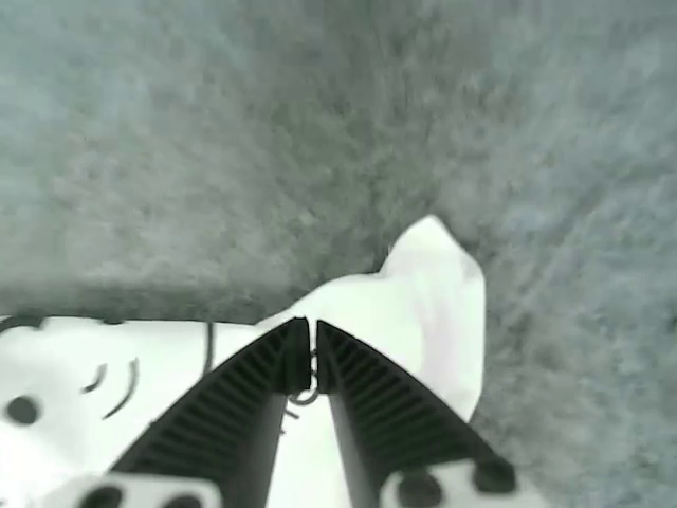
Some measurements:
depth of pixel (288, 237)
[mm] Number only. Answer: 184
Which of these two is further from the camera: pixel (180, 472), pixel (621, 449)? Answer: pixel (621, 449)
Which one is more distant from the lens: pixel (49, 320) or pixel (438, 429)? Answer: pixel (49, 320)
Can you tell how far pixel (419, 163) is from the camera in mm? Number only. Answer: 177
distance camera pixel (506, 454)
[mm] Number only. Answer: 195
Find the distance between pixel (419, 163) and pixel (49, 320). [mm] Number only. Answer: 151
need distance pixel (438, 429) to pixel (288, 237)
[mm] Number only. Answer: 110
